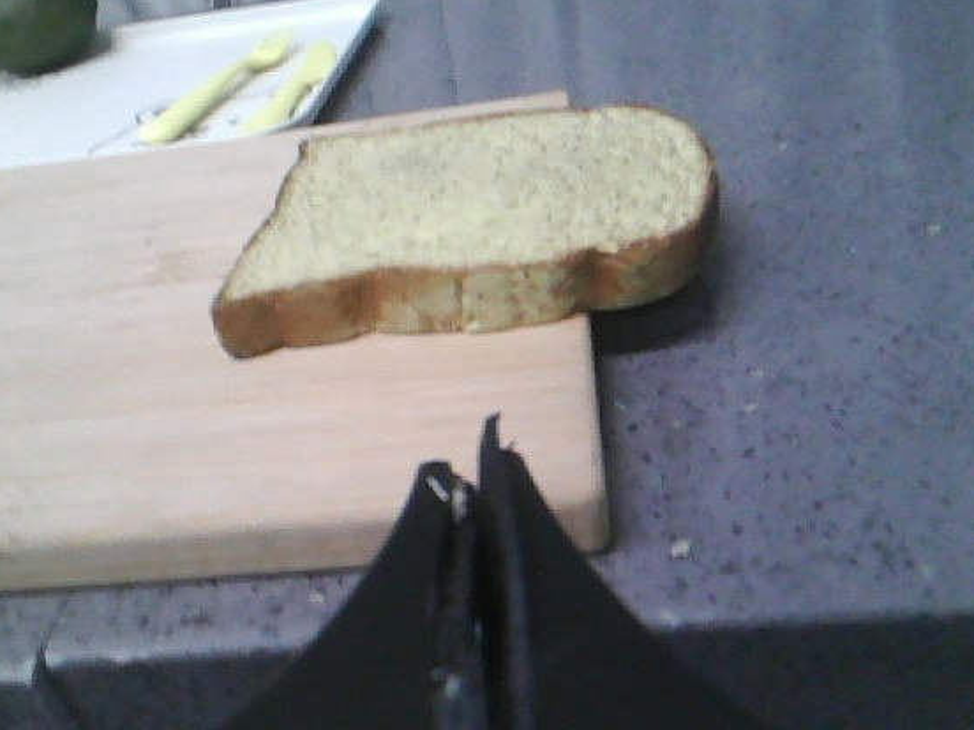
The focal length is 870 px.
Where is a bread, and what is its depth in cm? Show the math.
Location: (491, 223)
Endpoints: (242, 252), (715, 197)
Size in pixels = √((715 - 242)² + (252 - 197)²) = 476 px
Real size ≈ 14.1 cm
Depth = focal length × real size / size in pixels = 870 × 14.1 / 476 = 25.8 cm
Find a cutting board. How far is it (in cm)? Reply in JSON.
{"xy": [87, 443], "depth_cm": 22.6}
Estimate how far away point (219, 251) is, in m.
0.311
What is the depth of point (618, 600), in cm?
8.0
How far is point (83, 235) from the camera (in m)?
0.340
